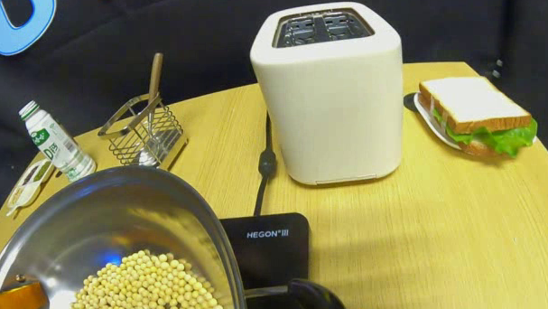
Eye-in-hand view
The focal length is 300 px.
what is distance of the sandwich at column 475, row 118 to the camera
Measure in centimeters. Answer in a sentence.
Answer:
The distance between the lens and the sandwich at column 475, row 118 is 24.6 cm.
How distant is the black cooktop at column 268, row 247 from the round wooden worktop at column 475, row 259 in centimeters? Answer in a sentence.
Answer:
The Euclidean distance from the round wooden worktop at column 475, row 259 to the black cooktop at column 268, row 247 measures 17.6 cm.
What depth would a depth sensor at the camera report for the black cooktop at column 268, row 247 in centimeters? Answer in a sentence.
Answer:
The image puts the black cooktop at column 268, row 247 at a depth of 20.7 cm.
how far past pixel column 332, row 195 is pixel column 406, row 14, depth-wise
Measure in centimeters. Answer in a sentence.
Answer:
The distance from the camera to pixel column 406, row 14 exceeds that to pixel column 332, row 195 by 25.2 cm.
